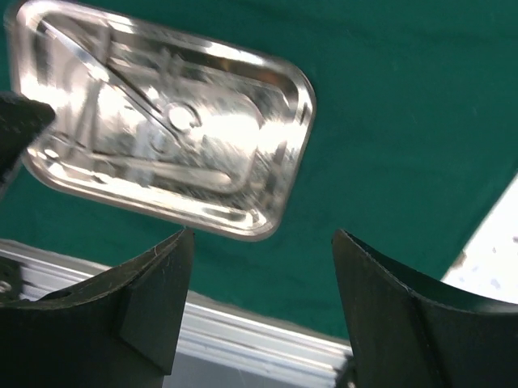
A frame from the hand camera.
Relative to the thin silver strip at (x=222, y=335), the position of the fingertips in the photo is higher.
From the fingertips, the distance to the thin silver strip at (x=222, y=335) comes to 28.8 cm.
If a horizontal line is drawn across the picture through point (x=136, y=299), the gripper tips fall above it.
